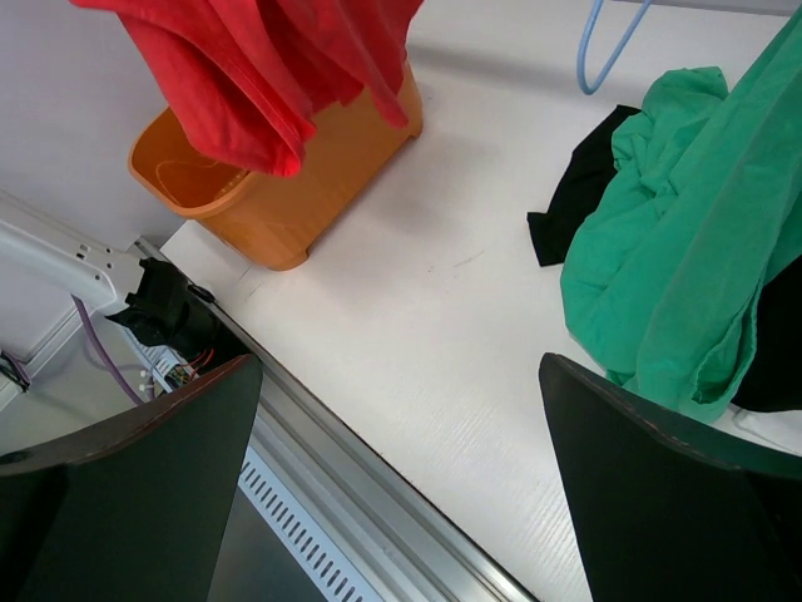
Please report the left/right offset of the green cloth located at <681, 345> from the gripper. I need it in centimetres.
19.6cm right

How much further along its pointing direction must the tool tip go to reach the level of the green cloth located at <681, 345>? I need it in centimetres.
11.4cm

